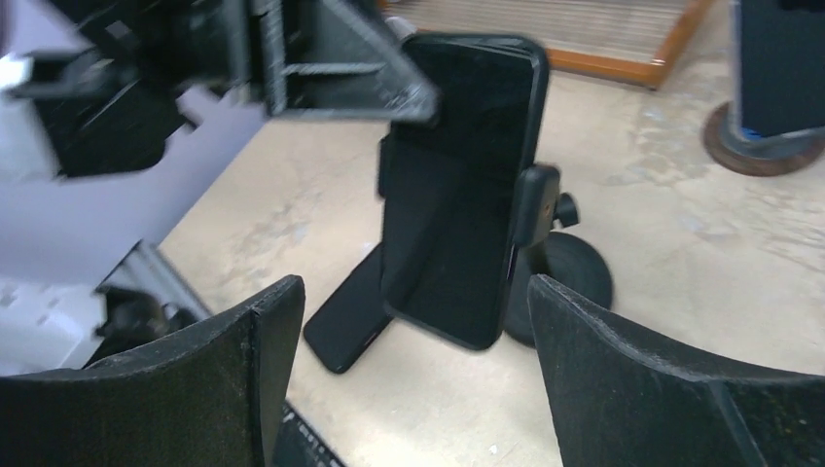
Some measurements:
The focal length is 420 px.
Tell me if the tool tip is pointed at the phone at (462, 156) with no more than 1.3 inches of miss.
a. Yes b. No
a.

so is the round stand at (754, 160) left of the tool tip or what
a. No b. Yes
a.

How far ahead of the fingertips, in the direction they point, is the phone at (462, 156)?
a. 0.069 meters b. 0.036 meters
a.

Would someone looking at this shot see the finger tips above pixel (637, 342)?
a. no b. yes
b.

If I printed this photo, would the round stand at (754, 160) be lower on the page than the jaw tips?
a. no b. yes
a.

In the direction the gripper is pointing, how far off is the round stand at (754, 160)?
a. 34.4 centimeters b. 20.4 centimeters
b.

